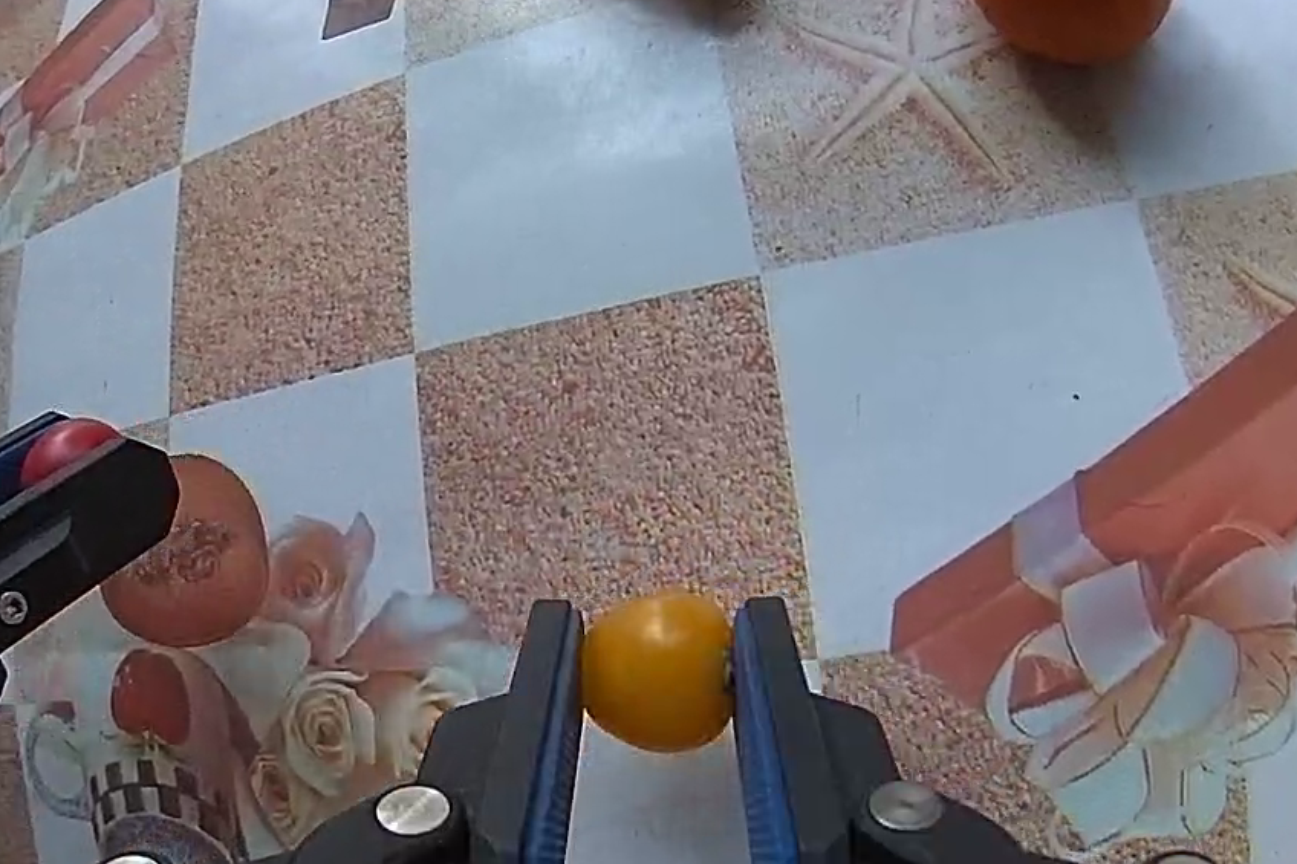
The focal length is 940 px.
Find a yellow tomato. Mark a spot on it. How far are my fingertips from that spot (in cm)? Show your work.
Where the fingertips would meet: at (659, 654), depth ~ 12.9 cm
Yellow tomato: at (659, 669), depth ~ 11.2 cm
Ahead = object depth - fingertip depth = 11.2 - 12.9 = -1.7 cm
Right of the fingertips ~ 0.0 cm
Down from the fingertips ~ -0.3 cm
Distance = sqrt(ahead**2 + right**2 + down**2) = sqrt((-1.7)**2 + 0.0**2 + (-0.3)**2) = 1.7 cm
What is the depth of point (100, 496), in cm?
13.1
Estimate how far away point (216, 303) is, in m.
0.193
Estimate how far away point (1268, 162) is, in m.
0.135
